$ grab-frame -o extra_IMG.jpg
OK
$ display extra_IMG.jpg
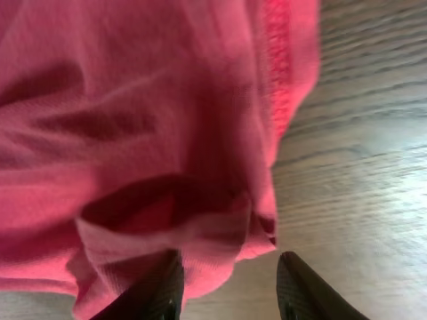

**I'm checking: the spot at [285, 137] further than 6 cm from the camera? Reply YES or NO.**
YES

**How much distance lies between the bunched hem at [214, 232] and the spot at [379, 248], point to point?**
7.0 cm

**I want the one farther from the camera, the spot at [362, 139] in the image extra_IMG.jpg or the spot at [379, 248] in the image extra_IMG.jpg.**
the spot at [379, 248] in the image extra_IMG.jpg

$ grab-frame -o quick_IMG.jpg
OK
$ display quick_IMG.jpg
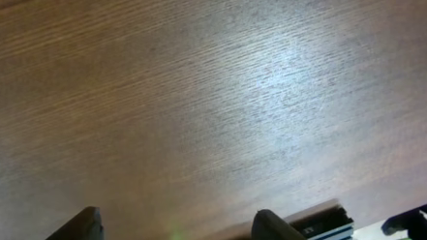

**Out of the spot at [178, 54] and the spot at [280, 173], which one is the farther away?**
the spot at [280, 173]

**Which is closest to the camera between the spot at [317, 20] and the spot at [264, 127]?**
the spot at [317, 20]

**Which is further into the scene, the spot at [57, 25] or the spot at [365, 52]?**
the spot at [365, 52]

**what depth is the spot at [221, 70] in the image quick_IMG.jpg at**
23.5 cm

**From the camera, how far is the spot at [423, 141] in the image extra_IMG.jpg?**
9.3 cm

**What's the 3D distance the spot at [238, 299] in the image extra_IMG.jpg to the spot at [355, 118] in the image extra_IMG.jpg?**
10.8 cm

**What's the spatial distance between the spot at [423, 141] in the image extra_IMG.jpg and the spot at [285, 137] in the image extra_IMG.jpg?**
4.6 cm

